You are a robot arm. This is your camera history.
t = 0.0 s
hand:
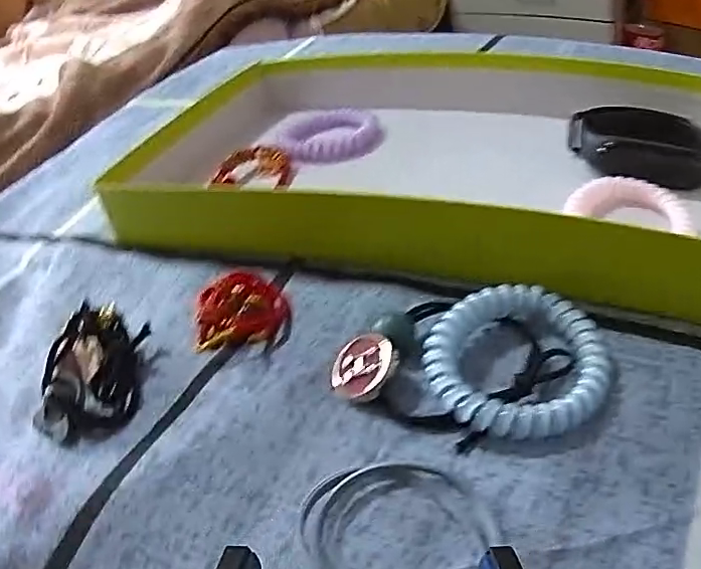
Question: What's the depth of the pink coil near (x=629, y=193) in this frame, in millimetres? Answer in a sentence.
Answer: The camera sees the pink coil near (x=629, y=193) at a depth of 224 mm.

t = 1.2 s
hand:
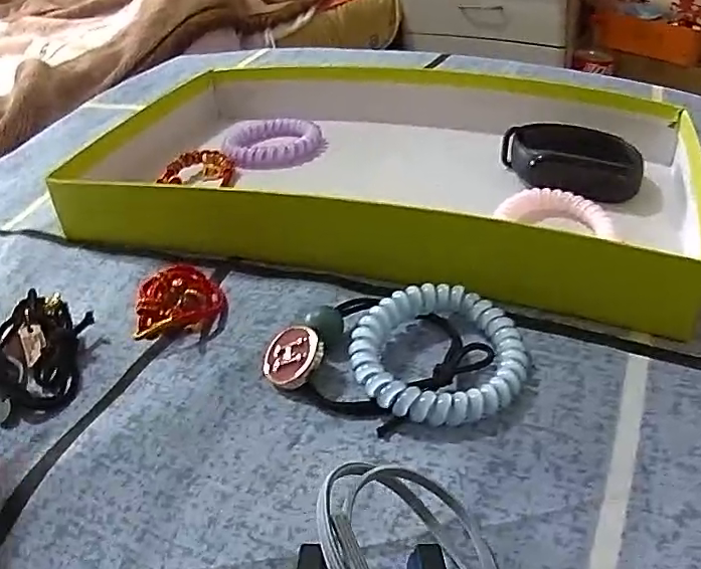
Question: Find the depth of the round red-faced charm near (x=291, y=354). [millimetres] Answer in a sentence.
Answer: In this image, the depth of the round red-faced charm near (x=291, y=354) is roughly 184 mm.

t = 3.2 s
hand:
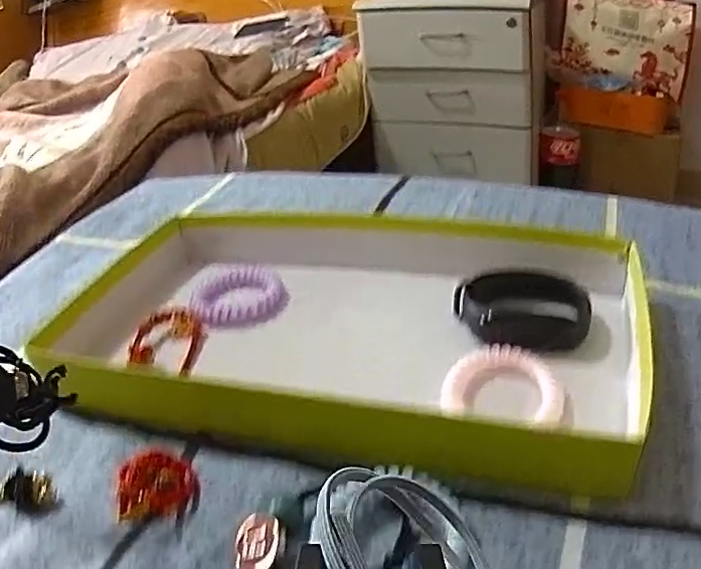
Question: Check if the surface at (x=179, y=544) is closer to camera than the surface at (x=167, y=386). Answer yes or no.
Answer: Yes

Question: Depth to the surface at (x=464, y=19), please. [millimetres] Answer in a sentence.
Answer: Measured from the camera, the surface at (x=464, y=19) is 1245 mm away.

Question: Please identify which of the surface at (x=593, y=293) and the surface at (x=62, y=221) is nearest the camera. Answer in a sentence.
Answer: For the surface at (x=593, y=293) versus the surface at (x=62, y=221), closer to the camera is the surface at (x=593, y=293).

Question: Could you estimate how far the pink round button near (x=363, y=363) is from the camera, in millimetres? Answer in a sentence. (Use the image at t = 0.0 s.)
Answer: Along the camera's viewing axis, the pink round button near (x=363, y=363) is 175 mm out.

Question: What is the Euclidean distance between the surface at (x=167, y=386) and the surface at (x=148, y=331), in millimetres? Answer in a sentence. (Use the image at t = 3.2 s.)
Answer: Taking depth into account, the surface at (x=167, y=386) and the surface at (x=148, y=331) are 80 mm apart.

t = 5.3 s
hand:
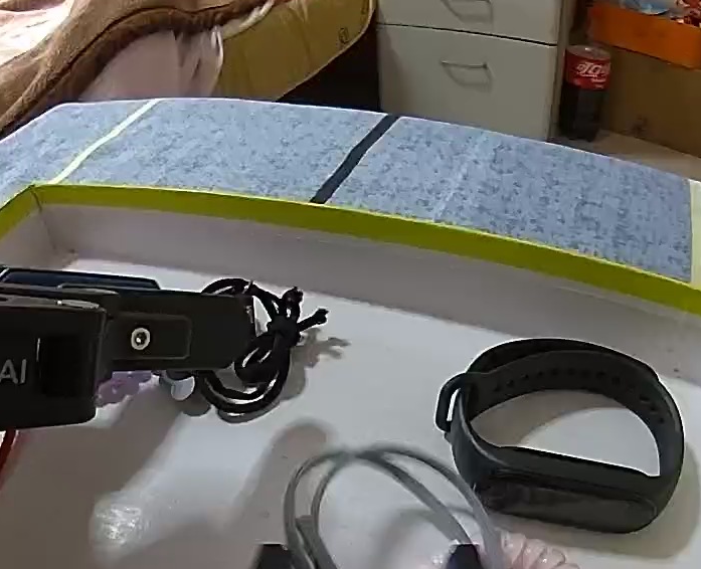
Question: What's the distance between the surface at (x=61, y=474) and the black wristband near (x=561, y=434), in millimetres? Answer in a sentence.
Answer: In the real scene, the surface at (x=61, y=474) and the black wristband near (x=561, y=434) are separated by 142 mm, point to point.

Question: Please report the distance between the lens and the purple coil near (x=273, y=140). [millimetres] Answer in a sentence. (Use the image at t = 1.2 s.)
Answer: Relative to the camera, the purple coil near (x=273, y=140) sits at a depth of 334 mm.

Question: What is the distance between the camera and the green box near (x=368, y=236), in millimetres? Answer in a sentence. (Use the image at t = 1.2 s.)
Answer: The camera sees the green box near (x=368, y=236) at a depth of 210 mm.

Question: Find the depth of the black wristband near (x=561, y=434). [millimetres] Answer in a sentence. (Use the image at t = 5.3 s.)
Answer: Along the camera's viewing axis, the black wristband near (x=561, y=434) is 158 mm out.

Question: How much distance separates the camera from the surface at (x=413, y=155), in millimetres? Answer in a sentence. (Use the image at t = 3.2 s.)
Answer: The camera sees the surface at (x=413, y=155) at a depth of 1476 mm.

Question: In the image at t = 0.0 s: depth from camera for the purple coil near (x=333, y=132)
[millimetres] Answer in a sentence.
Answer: The range from the camera to the purple coil near (x=333, y=132) is 322 mm.

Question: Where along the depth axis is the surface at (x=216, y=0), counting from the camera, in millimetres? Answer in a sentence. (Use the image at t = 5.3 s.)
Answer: Relative to the camera, the surface at (x=216, y=0) sits at a depth of 982 mm.

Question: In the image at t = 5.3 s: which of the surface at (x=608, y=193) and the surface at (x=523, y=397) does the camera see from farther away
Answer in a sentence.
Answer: As for the surface at (x=608, y=193) and the surface at (x=523, y=397), the farther away is the surface at (x=608, y=193).

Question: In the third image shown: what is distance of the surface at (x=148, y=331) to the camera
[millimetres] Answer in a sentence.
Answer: Looking through the camera, the surface at (x=148, y=331) is about 311 mm away.

